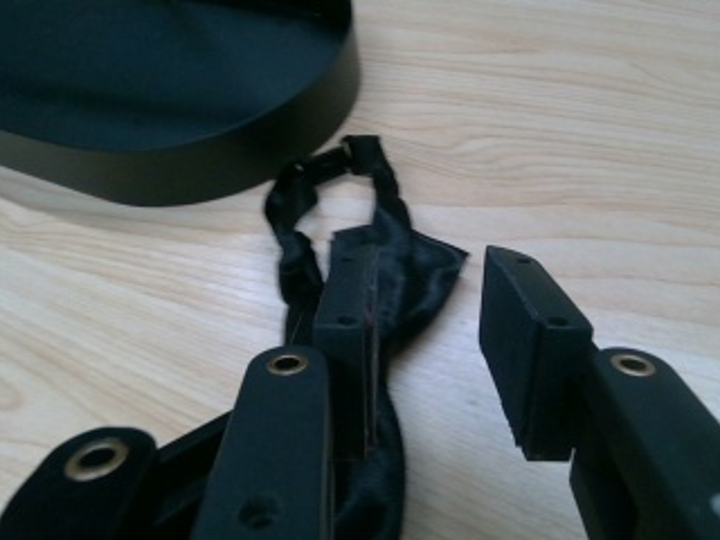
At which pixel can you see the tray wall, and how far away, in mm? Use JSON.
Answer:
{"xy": [255, 169], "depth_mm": 194}

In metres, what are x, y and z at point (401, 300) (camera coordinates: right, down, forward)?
(0.013, 0.009, 0.147)

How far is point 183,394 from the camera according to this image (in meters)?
0.154

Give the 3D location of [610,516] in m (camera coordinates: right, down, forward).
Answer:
(0.032, 0.031, 0.060)

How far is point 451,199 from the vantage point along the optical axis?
18.6 cm

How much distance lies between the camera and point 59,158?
0.627 feet

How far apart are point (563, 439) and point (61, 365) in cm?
15.8

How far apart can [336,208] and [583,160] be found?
0.100 meters

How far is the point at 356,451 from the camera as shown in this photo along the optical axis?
80 millimetres

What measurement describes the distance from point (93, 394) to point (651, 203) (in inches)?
7.95

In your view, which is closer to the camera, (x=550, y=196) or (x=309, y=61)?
(x=550, y=196)

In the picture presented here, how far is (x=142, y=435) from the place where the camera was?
0.063 metres

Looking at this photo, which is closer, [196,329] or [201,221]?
[196,329]

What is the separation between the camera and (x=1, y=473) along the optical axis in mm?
148

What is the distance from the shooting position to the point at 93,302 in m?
0.178

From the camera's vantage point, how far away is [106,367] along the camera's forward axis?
0.535 ft

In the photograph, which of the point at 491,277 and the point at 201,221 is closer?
the point at 491,277

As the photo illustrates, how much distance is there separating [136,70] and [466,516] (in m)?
0.255

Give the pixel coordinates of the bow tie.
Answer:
[388,280]
